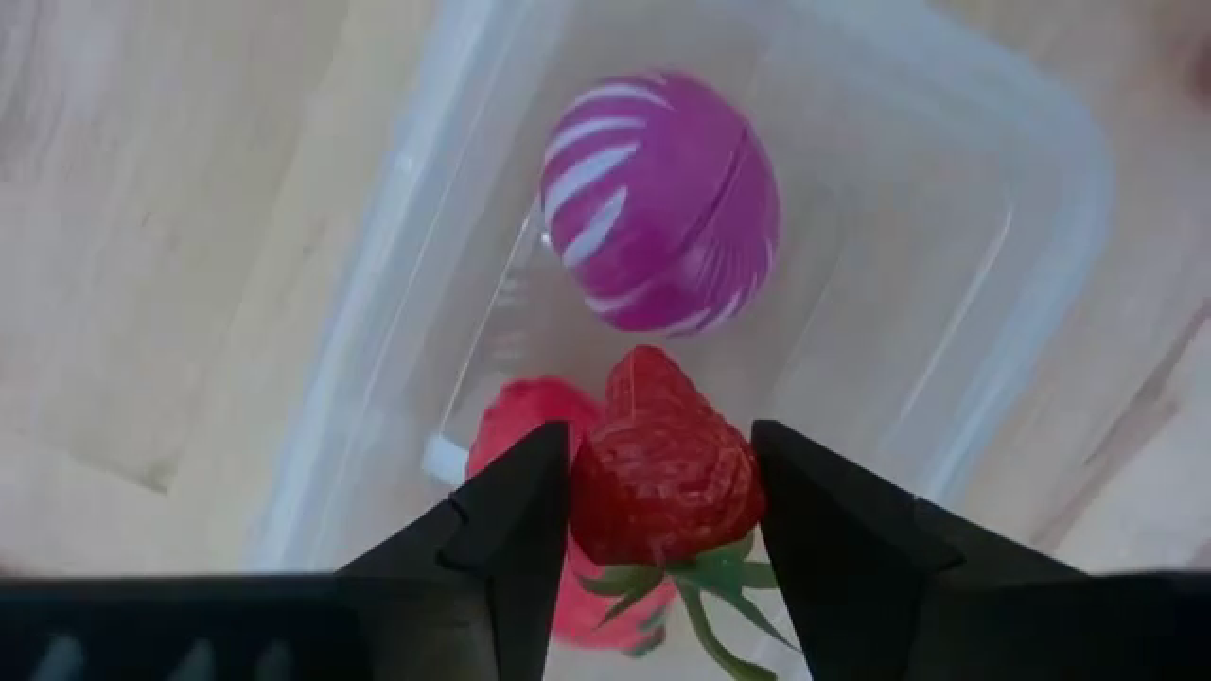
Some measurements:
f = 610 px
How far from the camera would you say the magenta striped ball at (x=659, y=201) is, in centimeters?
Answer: 11 cm
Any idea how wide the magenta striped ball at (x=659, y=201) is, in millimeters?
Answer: 49 mm
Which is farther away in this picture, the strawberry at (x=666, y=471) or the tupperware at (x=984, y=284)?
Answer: the tupperware
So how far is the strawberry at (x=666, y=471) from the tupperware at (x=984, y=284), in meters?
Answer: 0.12 m
